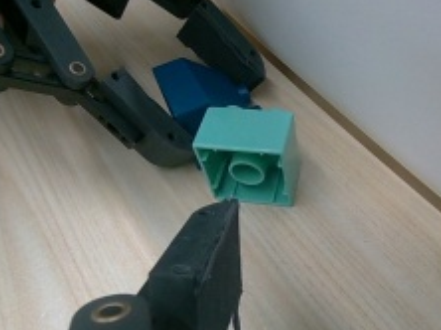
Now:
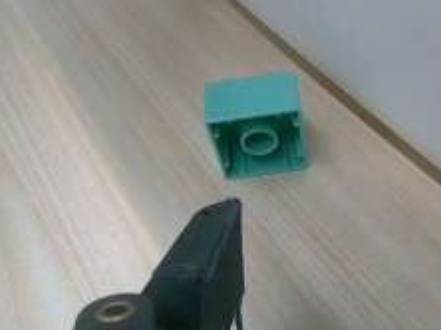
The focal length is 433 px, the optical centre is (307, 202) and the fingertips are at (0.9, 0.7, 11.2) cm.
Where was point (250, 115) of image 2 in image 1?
[235, 148]
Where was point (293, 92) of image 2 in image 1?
[281, 133]
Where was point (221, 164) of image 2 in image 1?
[210, 185]
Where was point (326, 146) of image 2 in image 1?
[323, 178]
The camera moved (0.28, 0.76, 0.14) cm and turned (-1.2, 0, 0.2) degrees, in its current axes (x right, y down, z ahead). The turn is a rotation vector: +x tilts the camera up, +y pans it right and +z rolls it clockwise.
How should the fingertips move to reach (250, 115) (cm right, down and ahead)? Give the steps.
In image 1: (235, 148)
Lens distortion: small
Corrected for the turn = (235, 148) rotated by (1.2, 0, -0.2) degrees = (235, 139)
Parallax in y = 139 - 115 = 24 px
Pixels from centre = 139 - 202 = -63 px
Depth = (focal length · move down - pixels from centre · move ahead) / parallax = (433 · 0.76 - (-63) · 0.14) / 24 = (329.08 - (-8.82)) / 24 = 337.9 / 24 = 14.1 cm
Right of the camera = (x - centre x) · depth / focal length = (250 - 307) · 14.1 / 433 = -1.9 cm
Down from the camera = (y - centre y) · depth / focal length = (115 - 202) · 14.1 / 433 = -2.8 cm
Offset = (right, down, depth) - fingertips = (-1.9, -2.8, 14.1) - (0.9, 0.7, 11.2) = (-2.8, -3.5, 2.9) cm
If I closed now, would that point be between the fingertips? no
